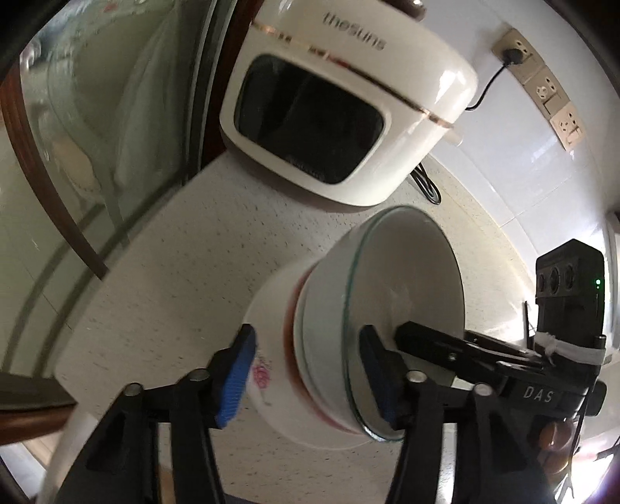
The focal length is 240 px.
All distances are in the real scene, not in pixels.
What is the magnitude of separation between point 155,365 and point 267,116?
24.1 cm

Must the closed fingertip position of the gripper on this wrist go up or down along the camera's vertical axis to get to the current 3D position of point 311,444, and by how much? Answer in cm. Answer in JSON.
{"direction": "down", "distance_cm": 12.7}

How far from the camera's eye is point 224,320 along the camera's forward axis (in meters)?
0.197

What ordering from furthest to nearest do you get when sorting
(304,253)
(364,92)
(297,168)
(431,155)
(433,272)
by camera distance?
(431,155) → (304,253) → (297,168) → (433,272) → (364,92)

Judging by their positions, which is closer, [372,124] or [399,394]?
[399,394]

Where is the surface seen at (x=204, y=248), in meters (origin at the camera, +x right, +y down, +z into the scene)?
(-0.099, -0.016, 0.216)

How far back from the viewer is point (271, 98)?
0.548 ft

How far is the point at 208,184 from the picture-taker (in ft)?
0.807

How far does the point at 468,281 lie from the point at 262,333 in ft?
1.227

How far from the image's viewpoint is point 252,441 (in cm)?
16.4

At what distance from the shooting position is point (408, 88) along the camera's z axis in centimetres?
12.8

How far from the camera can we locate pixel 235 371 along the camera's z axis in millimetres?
82

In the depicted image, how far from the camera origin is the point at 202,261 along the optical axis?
0.210 metres

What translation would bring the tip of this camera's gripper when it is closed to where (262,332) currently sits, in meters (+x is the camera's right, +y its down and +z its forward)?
(-0.036, 0.019, 0.055)

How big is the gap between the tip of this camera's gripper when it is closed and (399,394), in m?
0.071

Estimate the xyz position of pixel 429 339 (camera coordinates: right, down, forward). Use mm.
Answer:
(81, 49, 138)

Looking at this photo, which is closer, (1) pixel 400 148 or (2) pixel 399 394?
(2) pixel 399 394

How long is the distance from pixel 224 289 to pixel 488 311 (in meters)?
0.453

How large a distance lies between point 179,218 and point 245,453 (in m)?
0.234

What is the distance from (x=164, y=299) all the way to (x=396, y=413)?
196 millimetres

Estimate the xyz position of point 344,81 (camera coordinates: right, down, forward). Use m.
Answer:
(0.027, -0.135, 0.136)

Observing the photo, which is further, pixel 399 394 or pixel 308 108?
pixel 308 108

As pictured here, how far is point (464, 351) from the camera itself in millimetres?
124

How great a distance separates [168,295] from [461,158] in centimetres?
56.9

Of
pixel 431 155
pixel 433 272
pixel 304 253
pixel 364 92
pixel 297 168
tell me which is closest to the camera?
pixel 364 92

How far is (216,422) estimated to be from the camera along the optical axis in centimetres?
6.0

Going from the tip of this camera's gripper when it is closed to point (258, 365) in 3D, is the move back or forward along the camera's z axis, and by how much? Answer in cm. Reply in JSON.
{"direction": "forward", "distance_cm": 4.4}
